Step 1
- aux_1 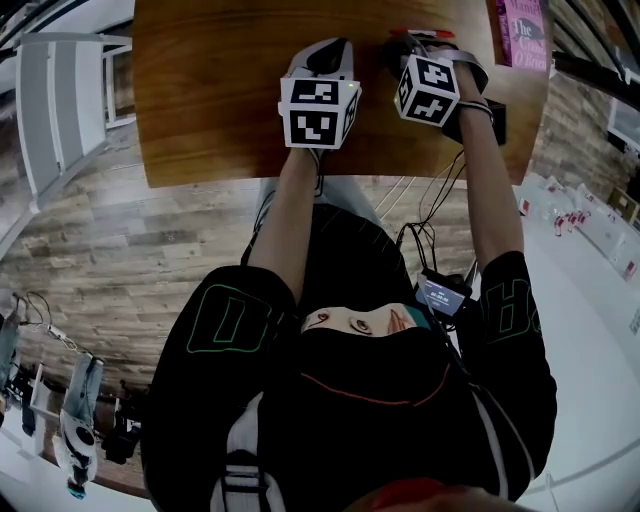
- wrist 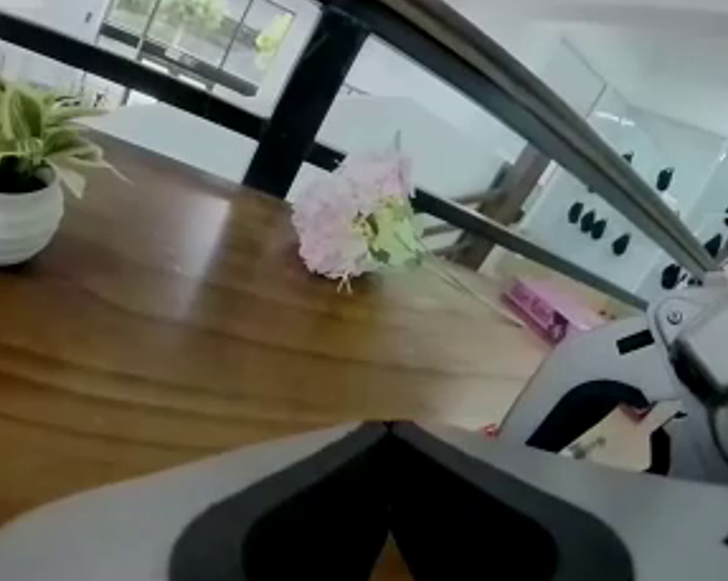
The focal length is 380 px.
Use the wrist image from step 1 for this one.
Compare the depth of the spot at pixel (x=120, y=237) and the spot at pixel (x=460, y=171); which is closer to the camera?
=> That would be the spot at pixel (x=120, y=237).
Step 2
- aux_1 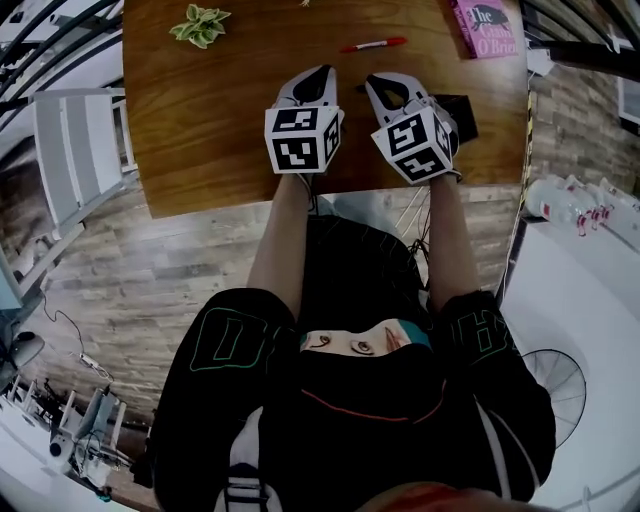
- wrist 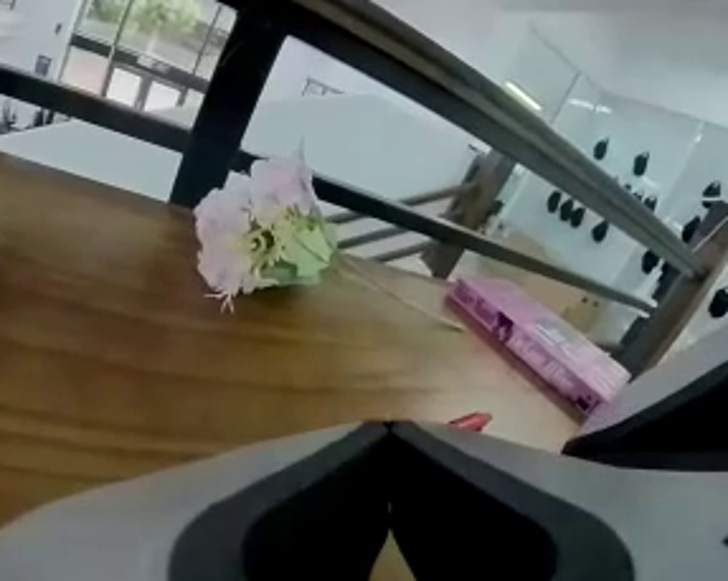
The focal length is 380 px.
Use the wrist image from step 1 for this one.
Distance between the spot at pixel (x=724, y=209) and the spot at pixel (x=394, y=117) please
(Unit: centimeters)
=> Somewhere around 301 centimetres.
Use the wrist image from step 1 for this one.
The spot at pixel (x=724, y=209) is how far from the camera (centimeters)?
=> Roughly 246 centimetres.
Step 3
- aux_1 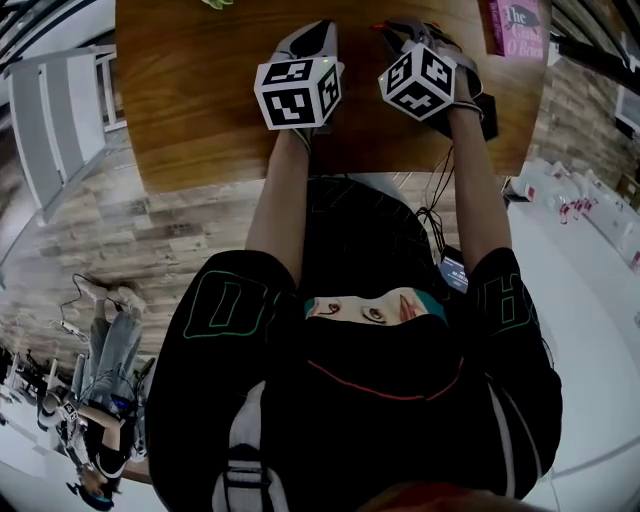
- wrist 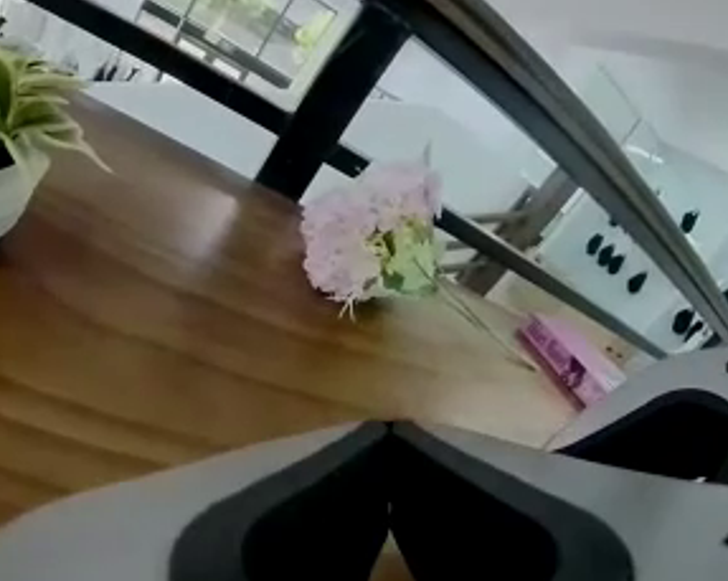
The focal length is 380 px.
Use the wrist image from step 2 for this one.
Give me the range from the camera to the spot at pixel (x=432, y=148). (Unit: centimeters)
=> 217 centimetres.
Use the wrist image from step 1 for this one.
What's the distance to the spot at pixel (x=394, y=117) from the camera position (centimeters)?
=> The camera is 189 centimetres from the spot at pixel (x=394, y=117).
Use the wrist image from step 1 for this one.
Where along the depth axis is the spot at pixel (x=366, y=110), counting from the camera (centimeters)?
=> It's about 181 centimetres away.
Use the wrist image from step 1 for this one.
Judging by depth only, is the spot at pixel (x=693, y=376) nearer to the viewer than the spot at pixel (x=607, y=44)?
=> Yep.
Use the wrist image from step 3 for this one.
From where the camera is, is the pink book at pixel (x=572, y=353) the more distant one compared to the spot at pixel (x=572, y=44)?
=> Nope.
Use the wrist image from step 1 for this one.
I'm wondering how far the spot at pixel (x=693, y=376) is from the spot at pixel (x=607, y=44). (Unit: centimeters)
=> Around 412 centimetres.
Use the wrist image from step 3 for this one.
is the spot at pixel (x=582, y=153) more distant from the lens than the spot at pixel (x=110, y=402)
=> Yep.
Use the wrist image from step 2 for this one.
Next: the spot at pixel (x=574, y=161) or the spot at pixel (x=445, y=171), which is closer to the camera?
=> The spot at pixel (x=574, y=161) is nearer.
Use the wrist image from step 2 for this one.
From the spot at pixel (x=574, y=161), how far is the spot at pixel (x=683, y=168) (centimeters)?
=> Somewhere around 337 centimetres.
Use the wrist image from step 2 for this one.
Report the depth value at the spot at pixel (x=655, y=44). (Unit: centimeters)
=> The camera is 266 centimetres from the spot at pixel (x=655, y=44).
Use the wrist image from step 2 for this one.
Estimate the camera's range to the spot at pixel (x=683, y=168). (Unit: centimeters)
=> Estimated at 269 centimetres.
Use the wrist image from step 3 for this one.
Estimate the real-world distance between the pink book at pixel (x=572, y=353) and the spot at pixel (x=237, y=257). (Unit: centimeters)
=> Approximately 39 centimetres.
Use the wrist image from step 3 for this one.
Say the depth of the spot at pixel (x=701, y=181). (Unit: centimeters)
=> About 284 centimetres from the camera.
